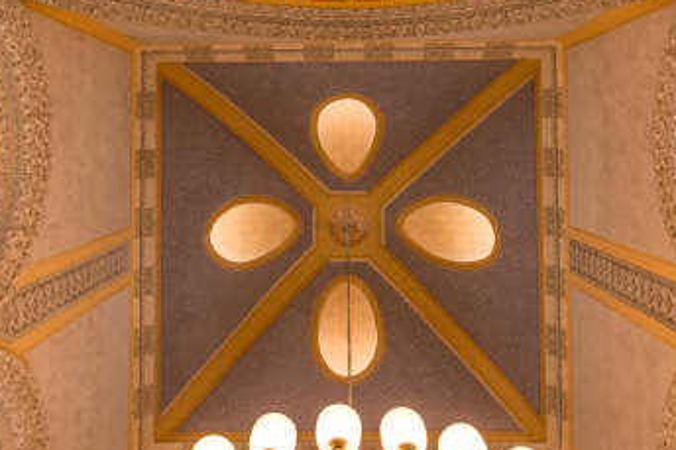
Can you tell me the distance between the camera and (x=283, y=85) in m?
8.23

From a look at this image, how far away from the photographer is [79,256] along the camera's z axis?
23.0 ft

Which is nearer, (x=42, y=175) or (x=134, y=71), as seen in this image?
(x=42, y=175)

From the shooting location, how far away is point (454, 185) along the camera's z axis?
333 inches

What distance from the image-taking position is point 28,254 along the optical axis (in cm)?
617

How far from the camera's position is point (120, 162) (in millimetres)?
7795

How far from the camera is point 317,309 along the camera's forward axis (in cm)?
874

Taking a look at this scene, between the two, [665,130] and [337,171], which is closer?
[665,130]

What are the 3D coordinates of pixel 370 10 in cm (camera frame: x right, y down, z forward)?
(32, -210, 743)

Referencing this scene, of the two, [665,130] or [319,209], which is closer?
[665,130]

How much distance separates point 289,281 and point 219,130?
189 centimetres

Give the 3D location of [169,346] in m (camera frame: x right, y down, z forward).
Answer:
(-1.88, 1.36, 8.40)

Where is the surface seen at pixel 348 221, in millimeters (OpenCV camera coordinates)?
(123, -44, 8595)

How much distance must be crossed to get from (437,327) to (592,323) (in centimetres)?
181

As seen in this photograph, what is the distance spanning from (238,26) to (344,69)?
135 centimetres

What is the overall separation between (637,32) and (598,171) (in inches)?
55.9

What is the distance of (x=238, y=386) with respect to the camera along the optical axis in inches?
337

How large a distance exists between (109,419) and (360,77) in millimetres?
4450

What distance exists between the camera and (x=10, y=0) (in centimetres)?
580

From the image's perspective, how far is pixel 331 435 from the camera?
3504mm

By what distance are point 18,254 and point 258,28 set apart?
312 centimetres
